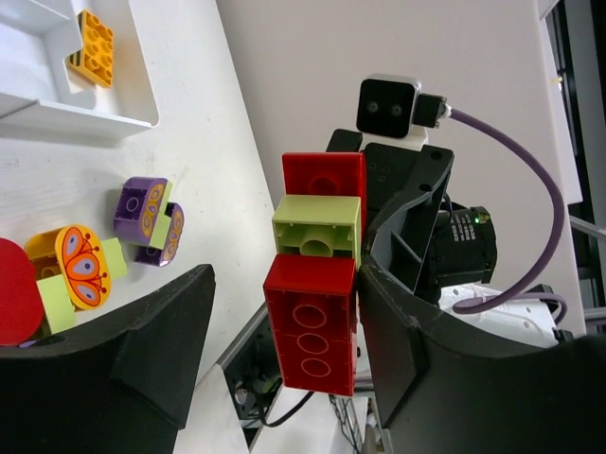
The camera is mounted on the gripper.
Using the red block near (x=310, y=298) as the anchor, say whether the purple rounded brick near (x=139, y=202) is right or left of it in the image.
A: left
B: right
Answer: A
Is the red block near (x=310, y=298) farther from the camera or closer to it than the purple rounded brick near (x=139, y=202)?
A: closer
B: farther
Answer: A
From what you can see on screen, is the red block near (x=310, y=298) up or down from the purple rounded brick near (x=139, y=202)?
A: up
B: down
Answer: B
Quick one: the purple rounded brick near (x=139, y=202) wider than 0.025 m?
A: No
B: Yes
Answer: B
